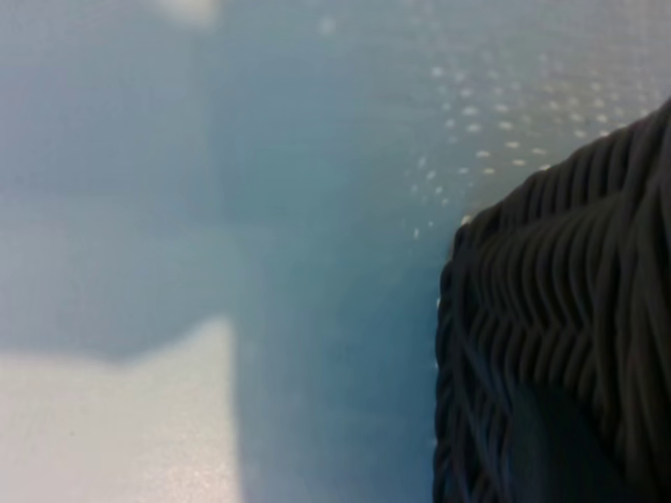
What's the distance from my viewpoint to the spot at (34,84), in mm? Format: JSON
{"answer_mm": 164}

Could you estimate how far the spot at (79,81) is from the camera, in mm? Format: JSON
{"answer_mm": 168}

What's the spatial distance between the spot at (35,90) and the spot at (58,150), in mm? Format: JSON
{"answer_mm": 19}

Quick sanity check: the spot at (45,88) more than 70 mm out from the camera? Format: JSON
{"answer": true}

